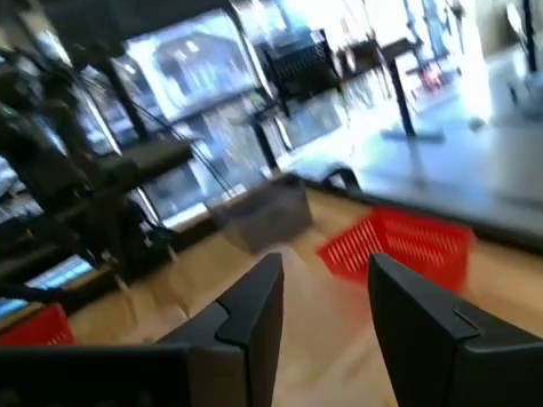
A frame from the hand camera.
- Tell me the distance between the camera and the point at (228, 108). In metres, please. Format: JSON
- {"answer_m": 3.16}
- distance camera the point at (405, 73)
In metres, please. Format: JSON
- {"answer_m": 3.56}
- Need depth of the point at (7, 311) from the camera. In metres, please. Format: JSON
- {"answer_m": 0.74}
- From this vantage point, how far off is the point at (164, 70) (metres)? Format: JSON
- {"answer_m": 2.96}
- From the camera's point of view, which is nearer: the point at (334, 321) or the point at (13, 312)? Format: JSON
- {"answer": "point at (334, 321)"}
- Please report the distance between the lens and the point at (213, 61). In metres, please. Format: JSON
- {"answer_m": 3.04}
